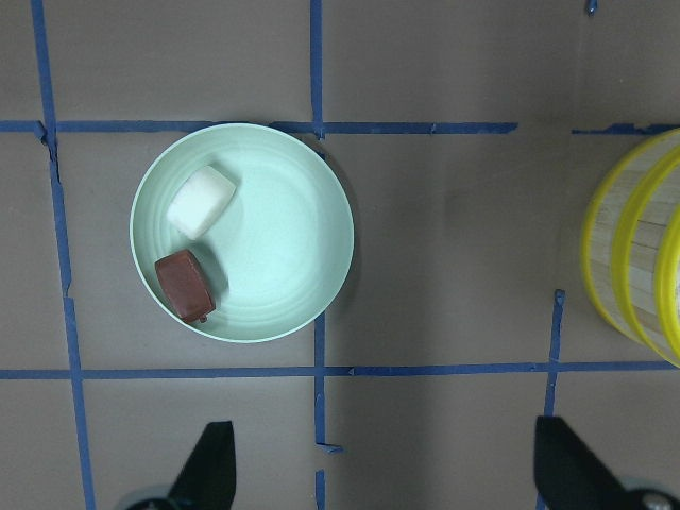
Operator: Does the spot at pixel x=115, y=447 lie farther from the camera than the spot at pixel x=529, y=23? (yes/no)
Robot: yes
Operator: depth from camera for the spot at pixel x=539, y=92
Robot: approximately 0.448 meters
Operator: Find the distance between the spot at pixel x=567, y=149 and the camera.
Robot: approximately 0.464 meters
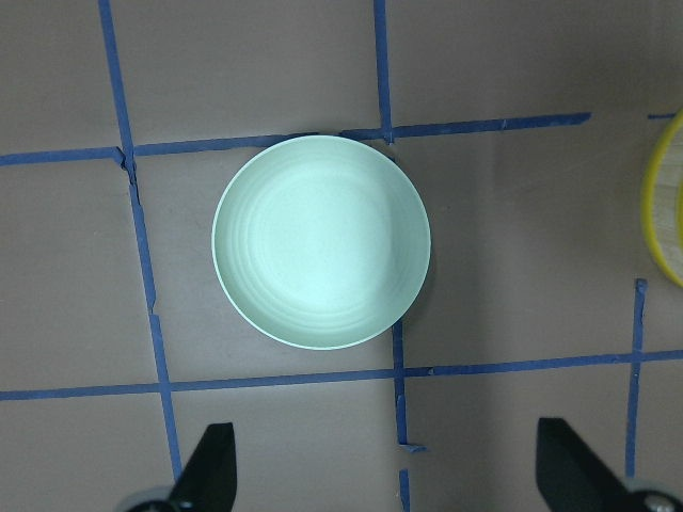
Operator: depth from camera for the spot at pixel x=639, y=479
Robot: approximately 0.556 meters
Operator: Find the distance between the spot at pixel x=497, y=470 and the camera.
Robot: approximately 0.556 meters
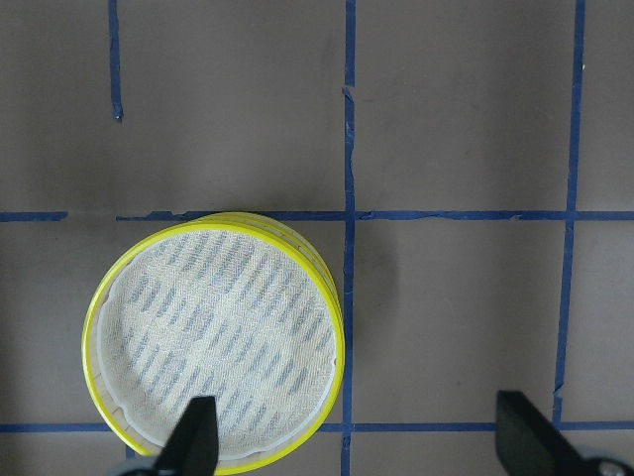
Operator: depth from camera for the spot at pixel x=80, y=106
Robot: approximately 0.474 meters
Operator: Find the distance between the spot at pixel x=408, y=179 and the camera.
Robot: approximately 0.485 meters
